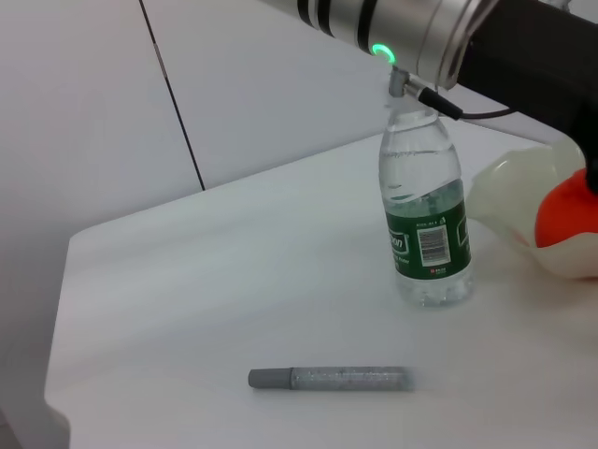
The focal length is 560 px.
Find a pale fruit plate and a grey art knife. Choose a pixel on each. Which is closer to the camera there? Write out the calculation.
Pale fruit plate: pixel (509, 202), depth ≈ 51.8 cm
Grey art knife: pixel (328, 378), depth ≈ 37.9 cm
Compare the depths: 37.9 < 51.8
Closer to the camera: grey art knife
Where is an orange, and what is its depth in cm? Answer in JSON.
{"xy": [565, 220], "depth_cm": 42.9}
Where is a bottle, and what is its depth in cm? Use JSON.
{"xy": [426, 224], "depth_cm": 40.7}
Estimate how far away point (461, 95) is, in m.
0.852
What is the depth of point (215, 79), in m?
0.805
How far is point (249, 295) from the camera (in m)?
0.529
